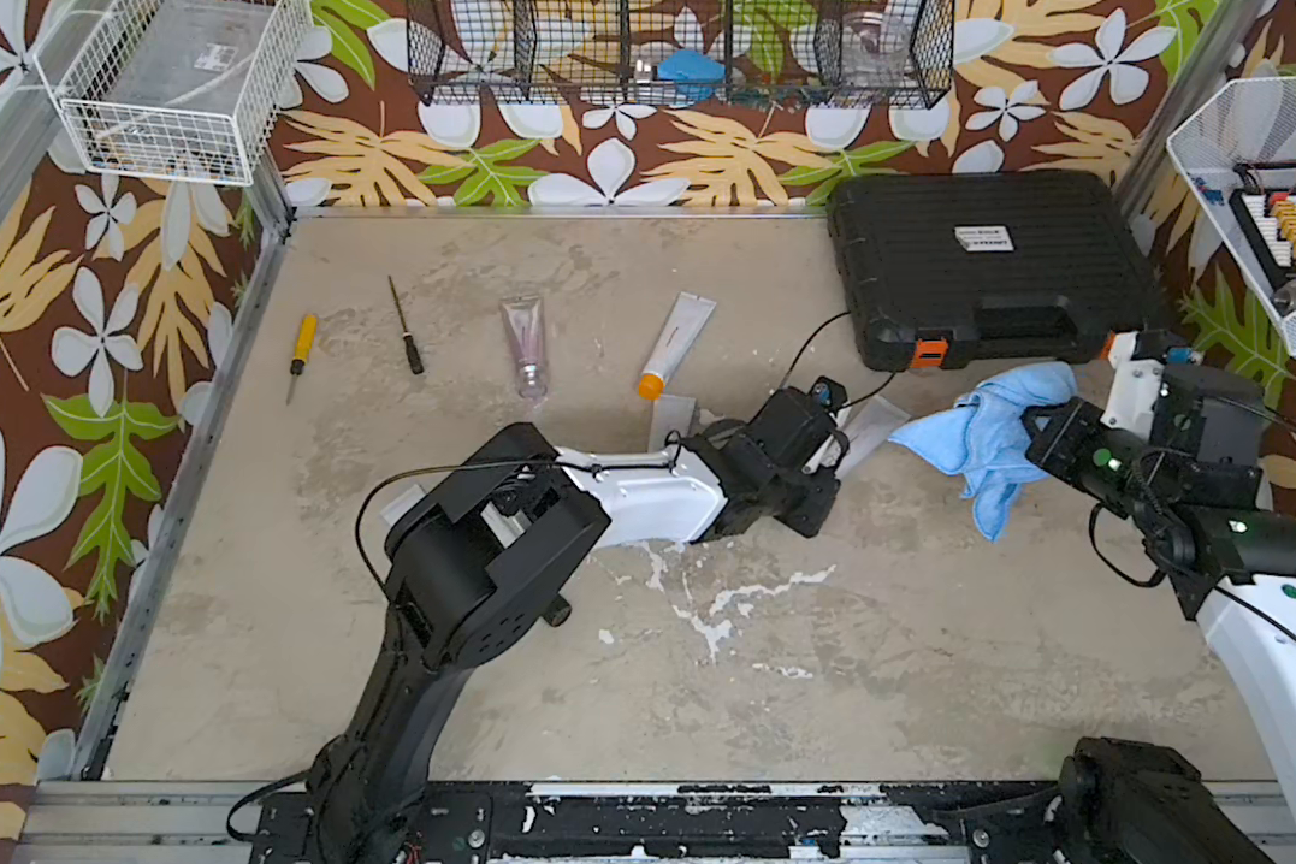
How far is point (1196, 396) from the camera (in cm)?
60.5
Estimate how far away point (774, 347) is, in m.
1.091
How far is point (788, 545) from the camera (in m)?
0.929
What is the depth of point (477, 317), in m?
1.120
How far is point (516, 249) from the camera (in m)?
1.202
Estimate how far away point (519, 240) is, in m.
1.216
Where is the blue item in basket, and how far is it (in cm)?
(693, 72), 96.3 cm
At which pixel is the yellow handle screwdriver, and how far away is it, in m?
(308, 329), 1.093 m
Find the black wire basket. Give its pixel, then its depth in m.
(550, 9), 1.005 m
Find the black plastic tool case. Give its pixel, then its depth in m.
(953, 267), 1.102 m
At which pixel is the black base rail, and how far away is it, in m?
(1011, 833), 0.756 m
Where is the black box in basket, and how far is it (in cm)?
(1283, 225), 84.7 cm
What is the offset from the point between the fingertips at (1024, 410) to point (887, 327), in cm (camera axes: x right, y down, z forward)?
-7.5, -7.1, 19.6
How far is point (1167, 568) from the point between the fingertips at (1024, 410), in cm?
25.4
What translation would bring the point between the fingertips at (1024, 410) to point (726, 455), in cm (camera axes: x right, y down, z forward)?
-28.0, 3.4, -3.9
